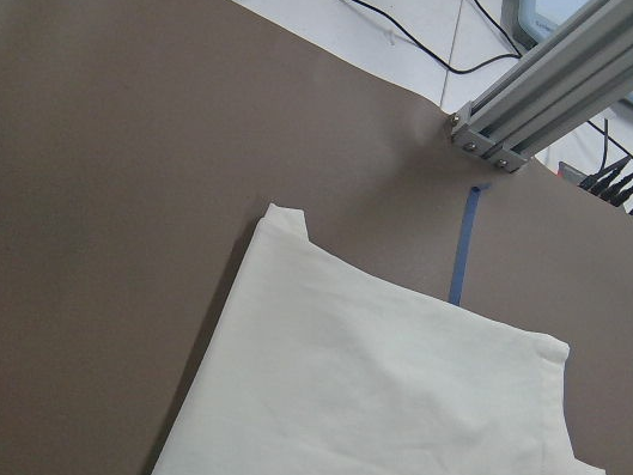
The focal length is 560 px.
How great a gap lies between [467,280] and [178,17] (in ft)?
0.969

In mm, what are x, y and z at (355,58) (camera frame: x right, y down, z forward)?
(43, -197, 619)

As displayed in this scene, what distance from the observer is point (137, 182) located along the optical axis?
35.7 centimetres

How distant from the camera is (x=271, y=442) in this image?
33.1cm

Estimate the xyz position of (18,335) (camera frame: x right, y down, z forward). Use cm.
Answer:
(-16.3, 5.4, 29.8)

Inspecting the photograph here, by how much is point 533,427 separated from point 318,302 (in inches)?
7.41

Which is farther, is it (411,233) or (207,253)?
(411,233)

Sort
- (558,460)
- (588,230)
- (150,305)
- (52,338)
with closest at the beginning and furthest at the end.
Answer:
(52,338) < (150,305) < (558,460) < (588,230)

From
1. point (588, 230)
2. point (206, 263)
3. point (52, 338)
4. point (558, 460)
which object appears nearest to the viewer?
point (52, 338)

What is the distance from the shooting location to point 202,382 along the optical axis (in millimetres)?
327

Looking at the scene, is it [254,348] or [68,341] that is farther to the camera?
[254,348]

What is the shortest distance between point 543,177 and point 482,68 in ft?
0.796

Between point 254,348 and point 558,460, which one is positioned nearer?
point 254,348

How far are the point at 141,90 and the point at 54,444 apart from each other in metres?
0.232

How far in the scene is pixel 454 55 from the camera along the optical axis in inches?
27.03

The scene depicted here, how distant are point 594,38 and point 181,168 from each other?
280 mm

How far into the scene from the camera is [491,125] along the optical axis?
1.479ft

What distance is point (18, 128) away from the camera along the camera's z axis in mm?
339

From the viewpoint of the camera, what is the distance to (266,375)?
345 mm

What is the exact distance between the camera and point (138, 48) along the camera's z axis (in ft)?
1.288

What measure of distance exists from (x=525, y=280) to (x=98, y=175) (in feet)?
1.104

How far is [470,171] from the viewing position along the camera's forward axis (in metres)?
0.478

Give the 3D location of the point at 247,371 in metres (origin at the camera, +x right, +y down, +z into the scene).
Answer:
(-0.043, 0.083, 0.340)
